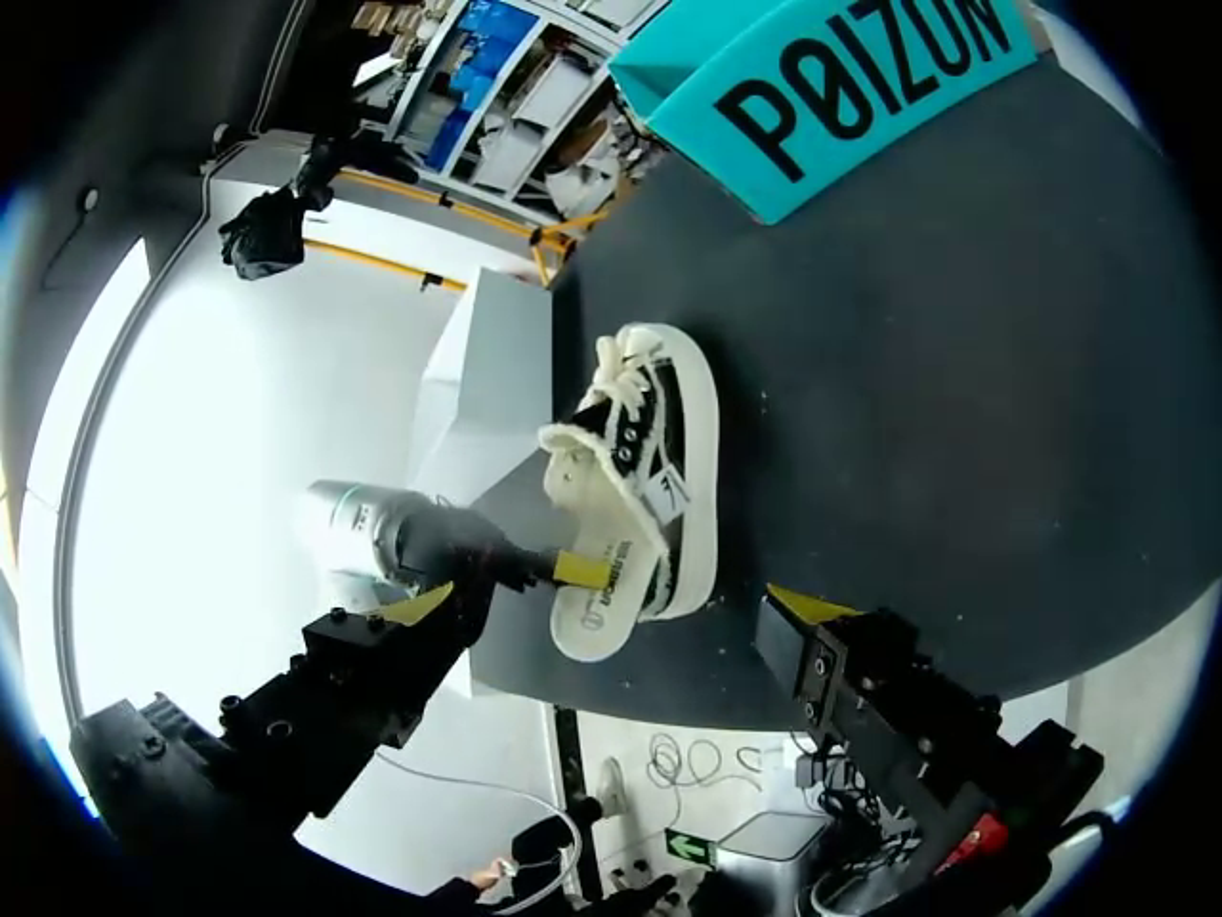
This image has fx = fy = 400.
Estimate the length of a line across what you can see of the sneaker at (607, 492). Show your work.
Actual span ≈ 13.5 cm
Endpoints: (548, 492), (715, 492)
Apparent span = 715 − 548 = 167 px
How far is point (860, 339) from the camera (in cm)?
23.2
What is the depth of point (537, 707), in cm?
154.7
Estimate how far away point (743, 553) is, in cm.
28.3
